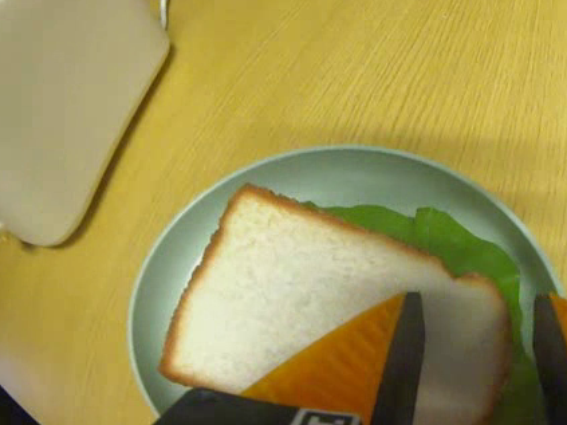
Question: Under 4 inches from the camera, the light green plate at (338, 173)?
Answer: No.

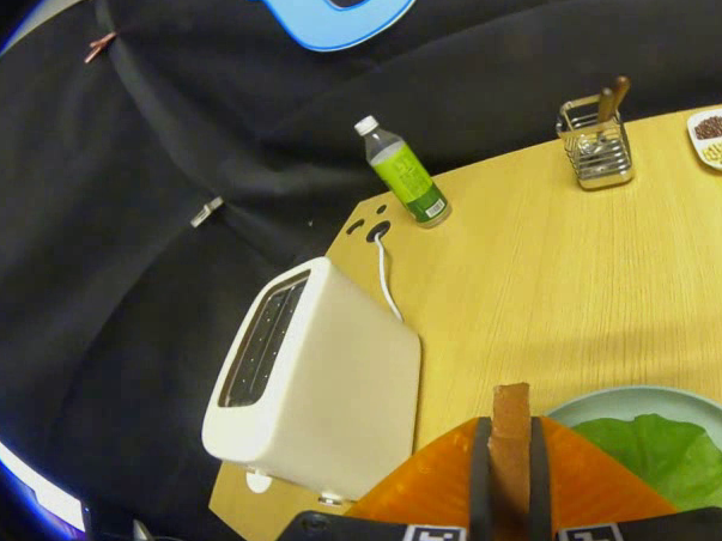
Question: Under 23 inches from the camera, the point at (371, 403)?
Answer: Yes.

